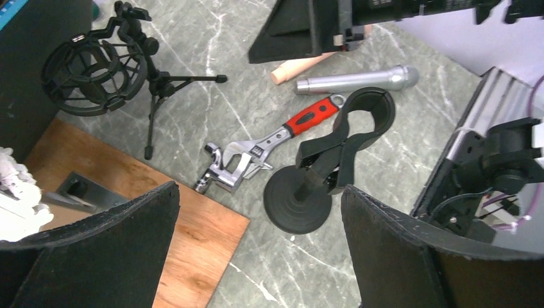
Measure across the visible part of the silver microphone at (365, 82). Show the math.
Actual size ~ 23.9 cm
Edge pixels: (294, 92), (418, 75)
Apparent size = sqrt((418 - 294)**2 + (92 - 75)**2) = 125 px
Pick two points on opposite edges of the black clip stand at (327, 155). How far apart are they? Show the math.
Actual size ~ 4.6 cm
Edge pixels: (307, 140), (353, 174)
Apparent size = sqrt((353 - 307)**2 + (174 - 140)**2) = 57 px
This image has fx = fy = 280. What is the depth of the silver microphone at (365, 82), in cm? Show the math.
Depth = focal length * actual size / apparent size = 280 * 23.9 / 125 = 53.5 cm
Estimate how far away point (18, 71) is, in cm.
25.0
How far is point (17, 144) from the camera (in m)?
0.35
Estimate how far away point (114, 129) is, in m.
0.46
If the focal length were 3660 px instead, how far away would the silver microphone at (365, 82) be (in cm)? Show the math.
Depth = focal length * actual size / apparent size = 3660 * 23.9 / 125 = 699.8 cm
